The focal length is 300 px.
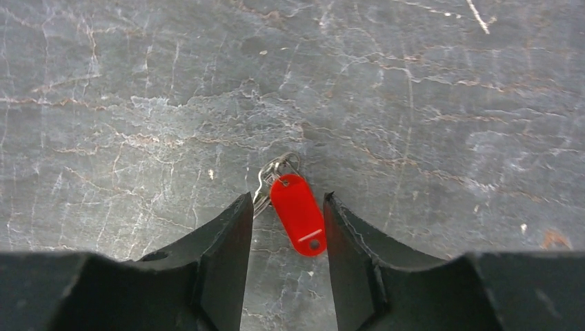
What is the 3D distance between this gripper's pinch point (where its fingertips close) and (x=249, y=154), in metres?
0.037

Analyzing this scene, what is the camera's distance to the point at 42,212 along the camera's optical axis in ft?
0.518

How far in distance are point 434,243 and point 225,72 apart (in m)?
0.156

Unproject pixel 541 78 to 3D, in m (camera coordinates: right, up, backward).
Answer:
(0.156, 0.055, -0.183)

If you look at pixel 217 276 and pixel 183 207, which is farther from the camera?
pixel 183 207

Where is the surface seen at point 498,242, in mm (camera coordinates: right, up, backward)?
(126, -46, -179)

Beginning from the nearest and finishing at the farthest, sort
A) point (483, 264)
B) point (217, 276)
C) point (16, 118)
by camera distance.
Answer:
point (483, 264)
point (217, 276)
point (16, 118)

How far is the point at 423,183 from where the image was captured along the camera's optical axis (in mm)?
176

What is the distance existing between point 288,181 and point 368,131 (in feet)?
0.182

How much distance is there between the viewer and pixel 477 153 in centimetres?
17.9

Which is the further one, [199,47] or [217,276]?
[199,47]

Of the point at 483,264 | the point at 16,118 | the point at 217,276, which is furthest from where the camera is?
the point at 16,118

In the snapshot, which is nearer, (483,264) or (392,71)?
(483,264)

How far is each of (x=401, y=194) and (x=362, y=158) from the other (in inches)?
1.23

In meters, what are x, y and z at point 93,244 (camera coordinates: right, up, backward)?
(-0.107, -0.042, -0.160)

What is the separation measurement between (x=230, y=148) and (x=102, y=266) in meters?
0.133

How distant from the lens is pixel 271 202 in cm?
16.7

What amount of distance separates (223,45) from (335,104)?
72 millimetres

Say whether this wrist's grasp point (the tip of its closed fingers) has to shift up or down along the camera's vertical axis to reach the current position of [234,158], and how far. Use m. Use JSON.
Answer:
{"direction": "up", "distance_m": 0.021}

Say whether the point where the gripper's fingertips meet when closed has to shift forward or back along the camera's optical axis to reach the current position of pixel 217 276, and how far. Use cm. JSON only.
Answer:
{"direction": "back", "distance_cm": 7.3}

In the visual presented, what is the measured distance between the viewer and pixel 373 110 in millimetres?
174

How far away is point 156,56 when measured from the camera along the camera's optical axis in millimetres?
164

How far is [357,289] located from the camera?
75mm

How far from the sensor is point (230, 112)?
0.548ft

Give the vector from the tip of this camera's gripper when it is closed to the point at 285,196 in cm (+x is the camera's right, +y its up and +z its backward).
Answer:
(-0.1, 0.1, -1.4)

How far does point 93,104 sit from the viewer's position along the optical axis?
161 millimetres

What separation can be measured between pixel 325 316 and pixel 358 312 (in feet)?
0.354
